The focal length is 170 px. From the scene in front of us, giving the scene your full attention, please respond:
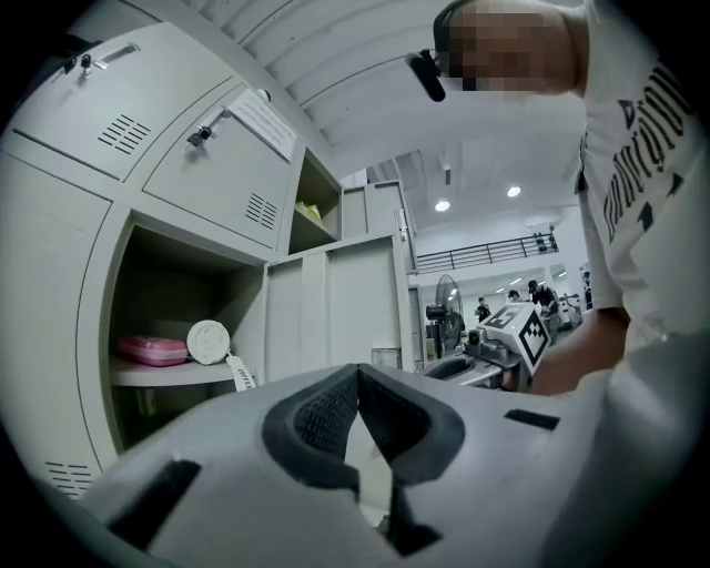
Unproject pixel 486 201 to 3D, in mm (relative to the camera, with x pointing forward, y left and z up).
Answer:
(4511, -4462, 2708)

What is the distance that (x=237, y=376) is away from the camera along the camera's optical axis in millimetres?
235

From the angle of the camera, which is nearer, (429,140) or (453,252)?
(429,140)

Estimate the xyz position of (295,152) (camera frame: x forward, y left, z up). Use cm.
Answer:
(41.5, 17.9, 38.7)

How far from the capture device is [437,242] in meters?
5.894

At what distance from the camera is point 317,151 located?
4.004 ft

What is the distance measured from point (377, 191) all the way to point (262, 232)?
1.738 ft

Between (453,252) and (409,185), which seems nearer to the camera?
(409,185)

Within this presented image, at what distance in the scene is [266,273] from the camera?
1.002 feet

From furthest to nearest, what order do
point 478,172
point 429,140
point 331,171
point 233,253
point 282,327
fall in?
1. point 478,172
2. point 429,140
3. point 331,171
4. point 282,327
5. point 233,253

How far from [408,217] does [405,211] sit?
1.36 inches

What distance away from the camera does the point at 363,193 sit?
2.181ft

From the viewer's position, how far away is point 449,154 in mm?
3292

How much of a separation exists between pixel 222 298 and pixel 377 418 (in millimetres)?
525

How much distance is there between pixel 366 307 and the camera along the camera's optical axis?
27.1 cm

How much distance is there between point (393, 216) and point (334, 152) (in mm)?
1271

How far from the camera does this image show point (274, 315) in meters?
0.307

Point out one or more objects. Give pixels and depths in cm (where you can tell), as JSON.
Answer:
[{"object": "pink case", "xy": [156, 350]}, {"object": "fan", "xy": [444, 310], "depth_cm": 151.5}]
